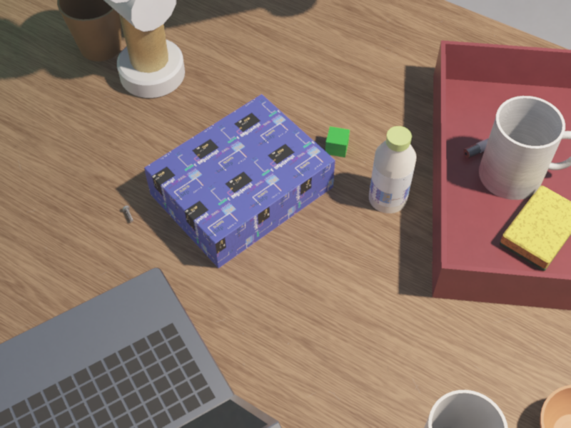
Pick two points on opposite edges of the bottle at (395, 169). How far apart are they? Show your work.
Real size: about 5.1 cm
Edge pixels: (373, 165), (413, 173)
Size in pixels = sqrt((413 - 373)^2 + (173 - 165)^2) = 41 px
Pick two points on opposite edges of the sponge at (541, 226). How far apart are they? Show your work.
Real size: about 6.7 cm
Edge pixels: (520, 212), (564, 243)
Size in pixels = sqrt((564 - 520)^2 + (243 - 212)^2) = 54 px
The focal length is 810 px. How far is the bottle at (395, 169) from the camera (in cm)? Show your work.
Distance from the camera = focal length * real size / size in pixels = 810 * 5.1 / 41 = 100.8 cm
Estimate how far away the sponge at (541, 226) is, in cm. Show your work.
Distance from the camera = focal length * real size / size in pixels = 810 * 6.7 / 54 = 100.5 cm
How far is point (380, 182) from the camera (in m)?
1.04
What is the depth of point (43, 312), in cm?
100.9
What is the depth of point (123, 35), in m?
1.28
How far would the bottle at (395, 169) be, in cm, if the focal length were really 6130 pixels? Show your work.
Distance from the camera = focal length * real size / size in pixels = 6130 * 5.1 / 41 = 762.5 cm
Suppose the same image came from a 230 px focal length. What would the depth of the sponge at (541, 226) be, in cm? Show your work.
Distance from the camera = focal length * real size / size in pixels = 230 * 6.7 / 54 = 28.5 cm
